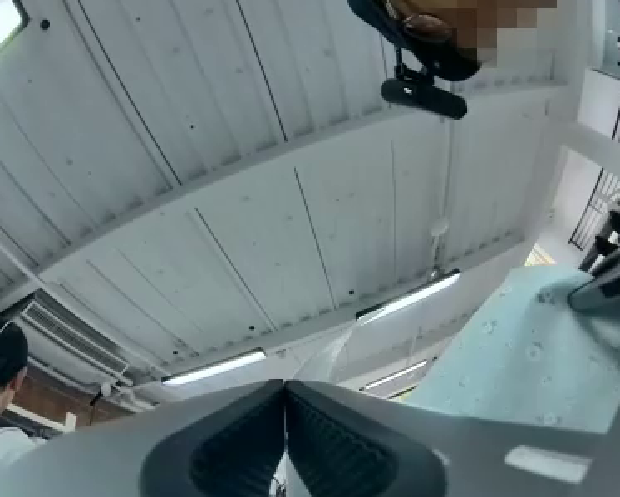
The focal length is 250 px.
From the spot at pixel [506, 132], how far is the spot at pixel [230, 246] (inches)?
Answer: 105.6 in
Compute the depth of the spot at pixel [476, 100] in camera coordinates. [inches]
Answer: 58.8 in
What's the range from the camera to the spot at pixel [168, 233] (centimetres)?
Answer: 166.7 cm
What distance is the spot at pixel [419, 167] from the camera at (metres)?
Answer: 1.934 m
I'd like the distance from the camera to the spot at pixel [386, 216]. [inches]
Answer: 85.4 in
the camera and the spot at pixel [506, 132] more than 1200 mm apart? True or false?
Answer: true
